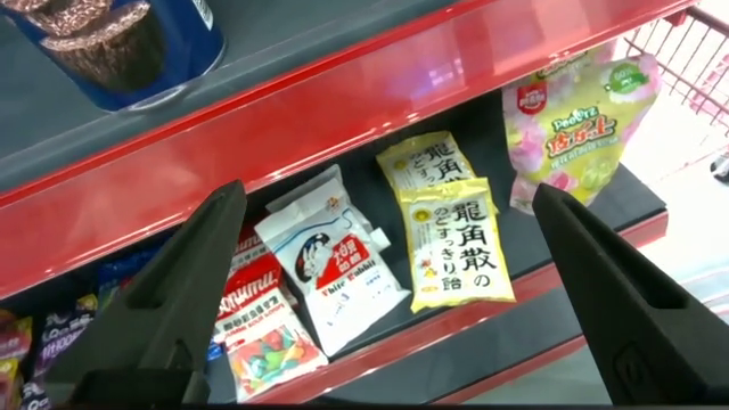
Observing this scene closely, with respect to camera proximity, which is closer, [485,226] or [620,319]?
[620,319]

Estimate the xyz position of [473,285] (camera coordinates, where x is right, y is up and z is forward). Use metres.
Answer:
(0.138, -0.089, 0.481)

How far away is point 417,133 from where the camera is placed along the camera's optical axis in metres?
0.634

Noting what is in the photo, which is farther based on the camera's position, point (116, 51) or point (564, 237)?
point (116, 51)

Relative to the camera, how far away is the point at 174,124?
0.151 metres

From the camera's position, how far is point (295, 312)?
0.520 metres

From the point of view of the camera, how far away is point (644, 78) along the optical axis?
41.1 centimetres

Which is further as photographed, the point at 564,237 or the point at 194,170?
the point at 194,170

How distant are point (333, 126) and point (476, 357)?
783 mm

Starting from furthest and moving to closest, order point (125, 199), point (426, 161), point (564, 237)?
point (426, 161) → point (125, 199) → point (564, 237)

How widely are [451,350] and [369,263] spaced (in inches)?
17.22

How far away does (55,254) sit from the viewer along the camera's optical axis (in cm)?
16.2

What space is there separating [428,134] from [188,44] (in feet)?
1.684

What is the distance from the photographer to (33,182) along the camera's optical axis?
0.150m

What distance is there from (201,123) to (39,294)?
671mm

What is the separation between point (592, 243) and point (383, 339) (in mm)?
430

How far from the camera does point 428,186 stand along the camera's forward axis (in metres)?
0.575

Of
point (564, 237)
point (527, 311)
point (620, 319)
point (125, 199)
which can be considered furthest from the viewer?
point (527, 311)

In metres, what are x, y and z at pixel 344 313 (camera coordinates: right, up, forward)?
(-0.026, -0.129, 0.498)

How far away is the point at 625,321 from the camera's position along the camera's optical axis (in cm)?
8.4

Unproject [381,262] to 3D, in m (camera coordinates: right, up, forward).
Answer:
(0.022, -0.064, 0.517)

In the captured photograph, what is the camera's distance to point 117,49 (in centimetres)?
13.4

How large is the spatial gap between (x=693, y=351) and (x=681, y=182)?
1251 mm
